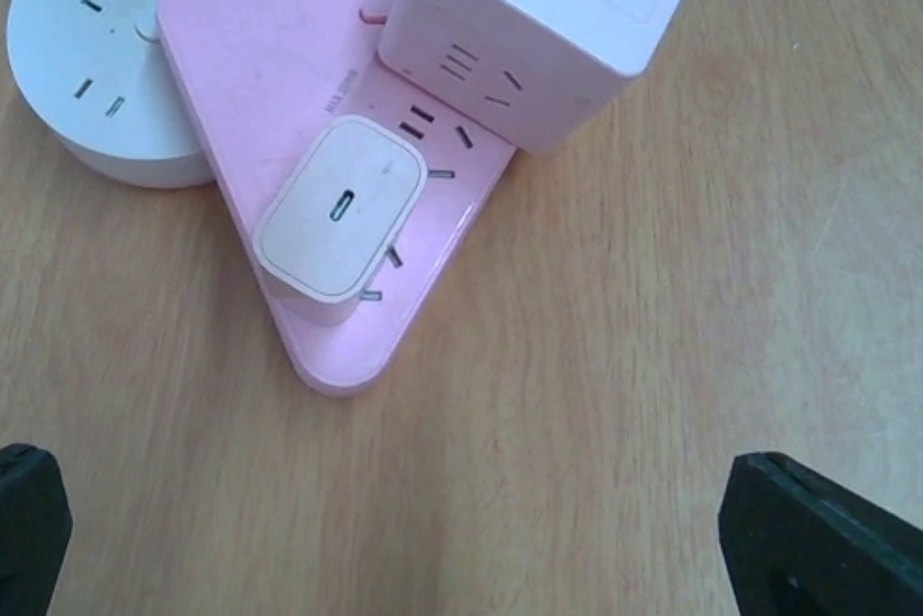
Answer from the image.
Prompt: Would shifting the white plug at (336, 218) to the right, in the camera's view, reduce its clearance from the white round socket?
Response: no

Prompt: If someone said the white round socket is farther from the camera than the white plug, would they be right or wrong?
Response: right

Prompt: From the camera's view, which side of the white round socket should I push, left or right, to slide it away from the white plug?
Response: right

